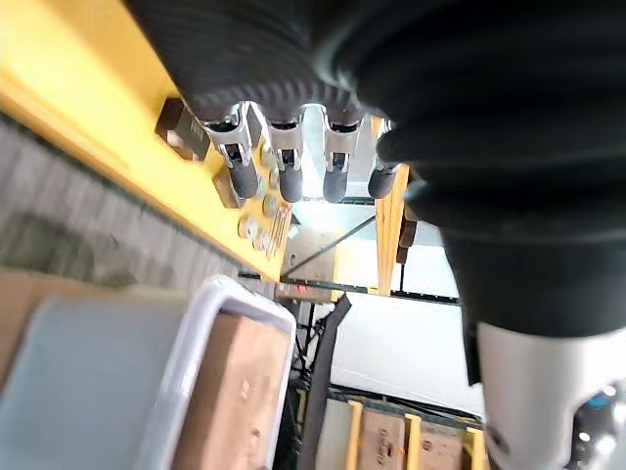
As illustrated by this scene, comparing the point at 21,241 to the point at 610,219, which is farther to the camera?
the point at 21,241

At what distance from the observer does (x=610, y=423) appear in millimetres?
48

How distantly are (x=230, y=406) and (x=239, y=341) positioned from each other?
0.08m

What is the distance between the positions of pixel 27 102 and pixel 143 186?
0.22 metres

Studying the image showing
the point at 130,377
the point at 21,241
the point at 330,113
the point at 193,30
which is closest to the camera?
the point at 193,30

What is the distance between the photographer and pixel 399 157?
6.3 cm

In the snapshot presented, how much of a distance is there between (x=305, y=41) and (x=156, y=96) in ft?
2.30

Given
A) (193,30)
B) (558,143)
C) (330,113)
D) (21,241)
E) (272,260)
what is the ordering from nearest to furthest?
1. (558,143)
2. (193,30)
3. (330,113)
4. (21,241)
5. (272,260)

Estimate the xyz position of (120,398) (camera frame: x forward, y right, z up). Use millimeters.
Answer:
(345, -234, -180)

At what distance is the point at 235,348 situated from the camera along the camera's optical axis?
395 mm

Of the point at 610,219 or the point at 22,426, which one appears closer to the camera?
the point at 610,219

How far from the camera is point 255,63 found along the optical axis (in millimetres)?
70

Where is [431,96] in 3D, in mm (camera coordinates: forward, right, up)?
(51, 19, 25)

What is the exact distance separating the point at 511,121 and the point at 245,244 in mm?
1017

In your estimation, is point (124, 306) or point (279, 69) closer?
point (279, 69)

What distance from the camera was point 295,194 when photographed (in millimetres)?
189

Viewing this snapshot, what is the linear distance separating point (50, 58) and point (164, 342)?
439 mm

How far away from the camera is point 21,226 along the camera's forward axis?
1.842ft

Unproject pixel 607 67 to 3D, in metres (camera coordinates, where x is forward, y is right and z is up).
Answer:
(0.038, 0.038, 0.023)

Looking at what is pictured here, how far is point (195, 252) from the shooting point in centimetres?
108.3

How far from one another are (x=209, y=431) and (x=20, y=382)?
27.9 centimetres

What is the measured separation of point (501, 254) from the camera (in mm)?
51

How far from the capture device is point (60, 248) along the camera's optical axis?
2.092 ft
